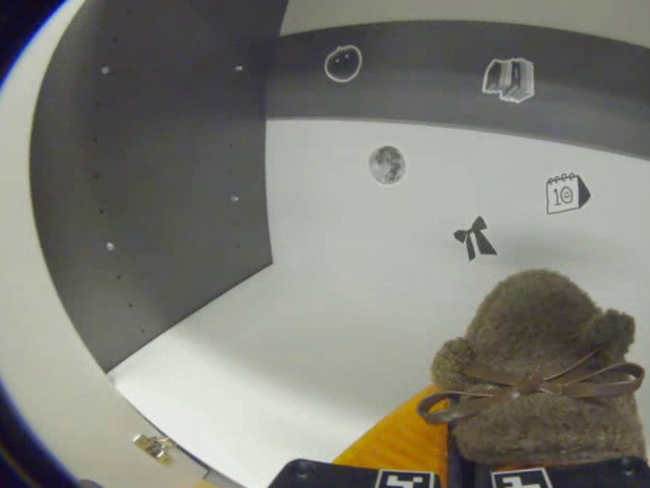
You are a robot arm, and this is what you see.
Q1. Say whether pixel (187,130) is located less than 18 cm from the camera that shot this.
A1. No

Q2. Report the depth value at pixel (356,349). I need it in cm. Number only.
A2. 28.7

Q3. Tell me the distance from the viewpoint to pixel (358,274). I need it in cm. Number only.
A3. 39.0

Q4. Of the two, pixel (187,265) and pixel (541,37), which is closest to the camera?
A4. pixel (541,37)

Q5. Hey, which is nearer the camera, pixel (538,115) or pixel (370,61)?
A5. pixel (538,115)

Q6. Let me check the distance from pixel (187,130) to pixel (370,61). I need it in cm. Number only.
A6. 19.4

